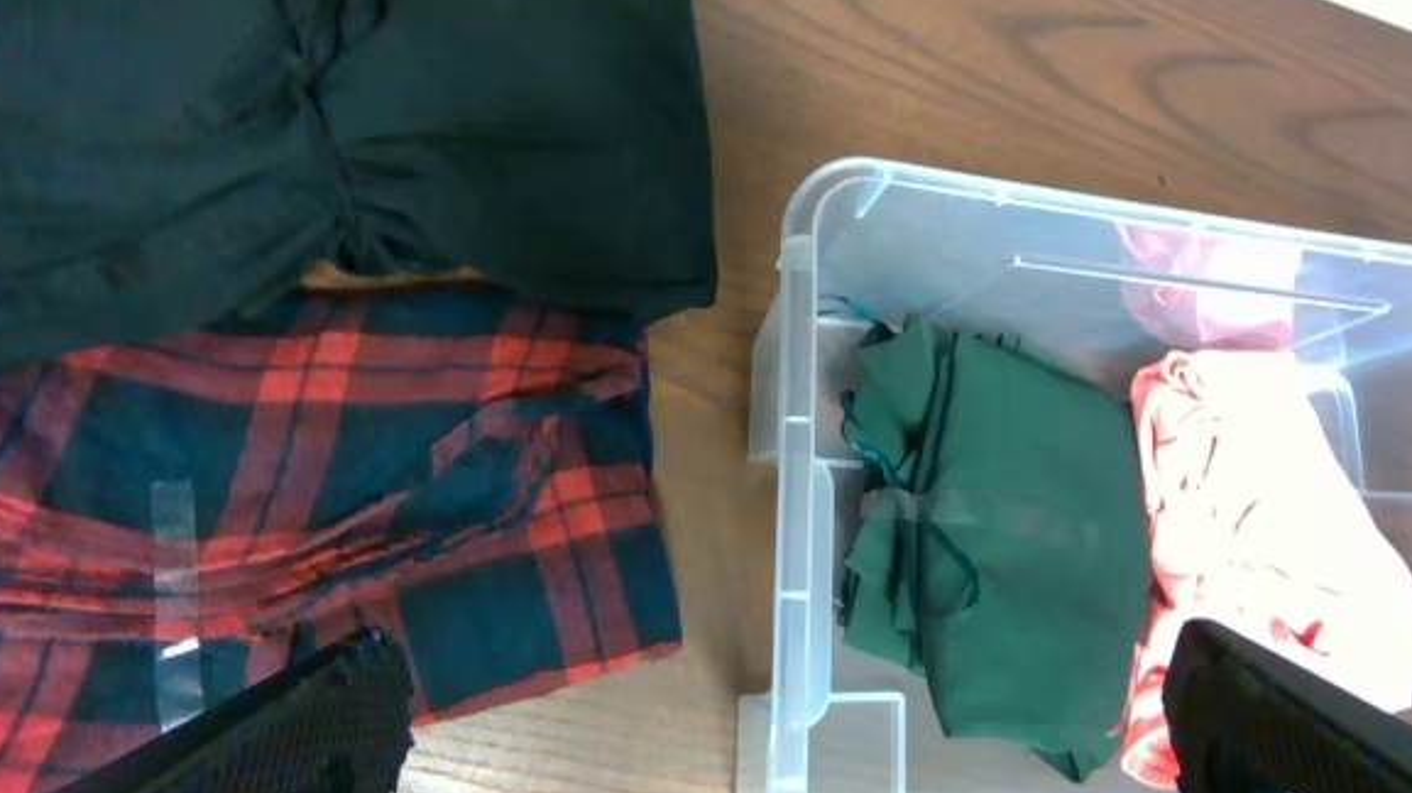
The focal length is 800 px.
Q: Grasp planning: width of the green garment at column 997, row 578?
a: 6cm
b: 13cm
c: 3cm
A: b
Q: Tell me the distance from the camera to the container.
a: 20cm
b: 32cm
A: b
